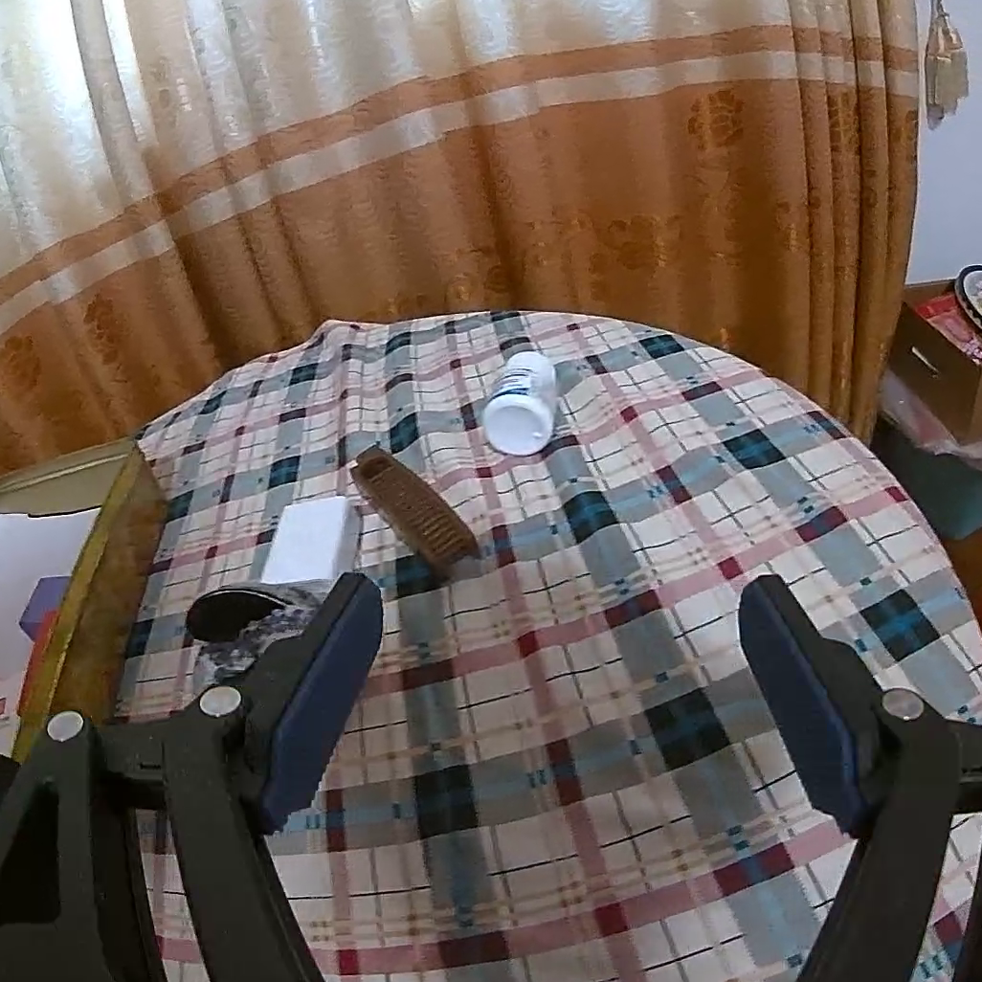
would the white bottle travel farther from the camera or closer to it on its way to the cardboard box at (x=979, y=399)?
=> farther
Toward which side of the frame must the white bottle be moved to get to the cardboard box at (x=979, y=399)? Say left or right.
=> right
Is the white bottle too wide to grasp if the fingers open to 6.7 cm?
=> nope
